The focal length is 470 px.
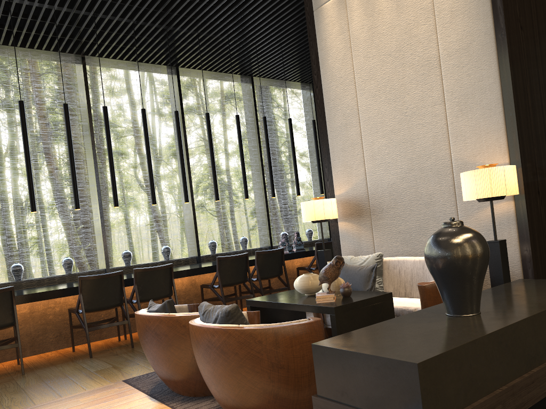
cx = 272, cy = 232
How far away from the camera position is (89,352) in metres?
4.73

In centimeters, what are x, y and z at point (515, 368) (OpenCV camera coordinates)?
(107, 60, 207)

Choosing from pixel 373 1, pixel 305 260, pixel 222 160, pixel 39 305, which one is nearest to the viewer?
pixel 373 1

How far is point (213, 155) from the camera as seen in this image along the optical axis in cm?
672

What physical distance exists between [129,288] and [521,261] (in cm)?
434

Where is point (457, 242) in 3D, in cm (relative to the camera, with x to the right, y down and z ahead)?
(89, 5, 227)

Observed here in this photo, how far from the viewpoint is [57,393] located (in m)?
3.63

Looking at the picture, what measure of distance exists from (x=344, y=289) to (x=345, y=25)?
2887mm

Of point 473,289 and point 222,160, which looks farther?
point 222,160

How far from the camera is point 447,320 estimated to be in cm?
229

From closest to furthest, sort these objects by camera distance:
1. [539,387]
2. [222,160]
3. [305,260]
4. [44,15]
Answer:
[539,387] < [44,15] < [305,260] < [222,160]

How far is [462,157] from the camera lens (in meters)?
3.91

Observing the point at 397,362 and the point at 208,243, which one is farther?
the point at 208,243

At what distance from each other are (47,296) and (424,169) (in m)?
4.02

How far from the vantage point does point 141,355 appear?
459 centimetres

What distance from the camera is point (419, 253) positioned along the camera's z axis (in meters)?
4.33

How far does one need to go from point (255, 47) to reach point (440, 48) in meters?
4.06

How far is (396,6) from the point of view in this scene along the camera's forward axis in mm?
4279

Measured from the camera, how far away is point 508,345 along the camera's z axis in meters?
2.05

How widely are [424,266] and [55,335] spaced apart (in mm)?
4069

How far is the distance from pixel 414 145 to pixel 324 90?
4.39 ft

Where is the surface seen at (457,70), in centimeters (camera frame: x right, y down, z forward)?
(151, -133, 387)

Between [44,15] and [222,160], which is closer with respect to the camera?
[44,15]
